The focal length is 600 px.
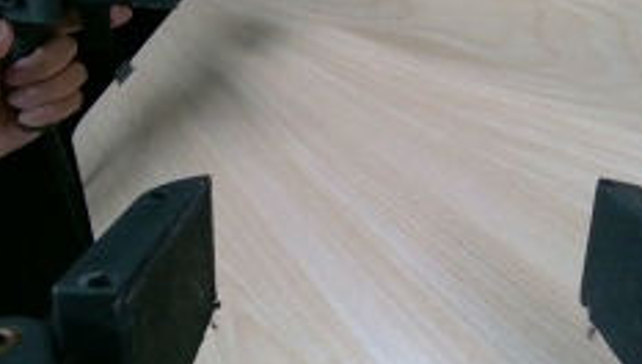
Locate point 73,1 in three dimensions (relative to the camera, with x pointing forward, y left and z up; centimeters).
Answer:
(39.5, 16.2, 11.9)

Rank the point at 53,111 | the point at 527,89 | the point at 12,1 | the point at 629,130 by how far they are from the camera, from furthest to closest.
the point at 53,111
the point at 12,1
the point at 527,89
the point at 629,130

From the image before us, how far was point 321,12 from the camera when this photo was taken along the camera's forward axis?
0.386 metres

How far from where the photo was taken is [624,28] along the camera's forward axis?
20.7cm

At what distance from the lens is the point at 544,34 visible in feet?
0.765

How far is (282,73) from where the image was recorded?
0.375m

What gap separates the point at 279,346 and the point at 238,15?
324 millimetres

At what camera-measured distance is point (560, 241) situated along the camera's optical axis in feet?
0.593

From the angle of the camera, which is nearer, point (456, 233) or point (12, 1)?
point (456, 233)

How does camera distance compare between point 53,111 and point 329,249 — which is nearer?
point 329,249

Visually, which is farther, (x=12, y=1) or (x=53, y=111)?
(x=53, y=111)

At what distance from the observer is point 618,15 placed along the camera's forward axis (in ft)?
0.697

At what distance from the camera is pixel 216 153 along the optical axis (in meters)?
0.378

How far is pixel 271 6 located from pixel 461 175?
0.276 meters

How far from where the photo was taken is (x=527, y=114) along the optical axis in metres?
0.217

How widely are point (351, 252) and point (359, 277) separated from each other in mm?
14

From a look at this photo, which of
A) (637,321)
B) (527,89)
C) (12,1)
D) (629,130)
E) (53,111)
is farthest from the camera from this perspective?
(53,111)

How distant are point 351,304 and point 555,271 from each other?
0.261 feet

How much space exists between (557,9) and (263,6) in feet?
0.898

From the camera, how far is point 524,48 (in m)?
0.238

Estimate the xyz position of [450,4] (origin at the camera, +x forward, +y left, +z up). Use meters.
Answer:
(0.290, -0.064, 0.087)

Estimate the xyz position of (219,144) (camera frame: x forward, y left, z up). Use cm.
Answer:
(38.0, 6.4, 2.4)
